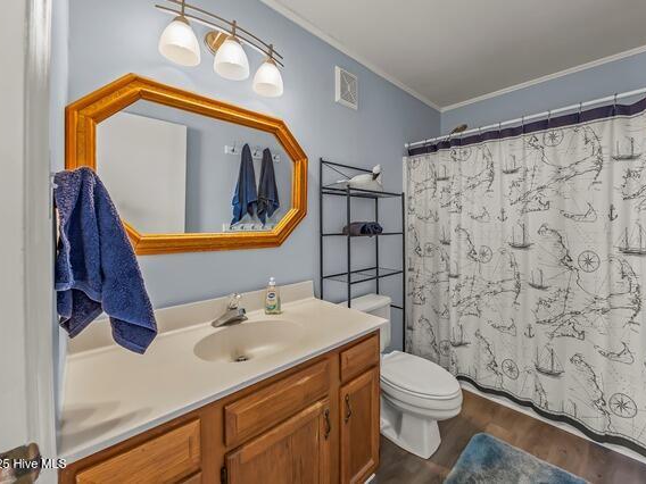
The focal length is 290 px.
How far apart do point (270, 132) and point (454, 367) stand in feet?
6.83

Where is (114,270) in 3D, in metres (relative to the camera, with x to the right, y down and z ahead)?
(-0.50, 0.07, 0.72)

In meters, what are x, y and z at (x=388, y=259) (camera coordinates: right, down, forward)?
(0.52, 0.14, 2.31)

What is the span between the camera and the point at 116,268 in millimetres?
725

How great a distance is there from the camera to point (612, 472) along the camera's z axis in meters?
1.47

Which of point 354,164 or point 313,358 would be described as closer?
point 313,358

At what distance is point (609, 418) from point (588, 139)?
1.56m

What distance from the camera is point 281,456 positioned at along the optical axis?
994 millimetres

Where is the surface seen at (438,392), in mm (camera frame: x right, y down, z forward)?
(592, 773, 1499)

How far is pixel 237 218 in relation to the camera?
1445 mm

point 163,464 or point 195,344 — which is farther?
point 195,344

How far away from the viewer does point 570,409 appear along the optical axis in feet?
5.69

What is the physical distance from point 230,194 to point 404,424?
1597 mm

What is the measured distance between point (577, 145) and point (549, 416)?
65.2 inches

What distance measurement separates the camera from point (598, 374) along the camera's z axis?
1.63 metres

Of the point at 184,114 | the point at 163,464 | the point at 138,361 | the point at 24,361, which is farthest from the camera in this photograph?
the point at 184,114

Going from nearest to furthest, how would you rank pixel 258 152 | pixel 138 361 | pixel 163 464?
pixel 163 464 → pixel 138 361 → pixel 258 152

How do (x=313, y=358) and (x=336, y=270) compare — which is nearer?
(x=313, y=358)

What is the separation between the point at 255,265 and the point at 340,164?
2.81 feet

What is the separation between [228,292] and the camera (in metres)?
1.41

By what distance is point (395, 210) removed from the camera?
2385 mm

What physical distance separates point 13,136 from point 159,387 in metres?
0.76

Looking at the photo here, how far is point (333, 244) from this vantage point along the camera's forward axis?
1.87 meters
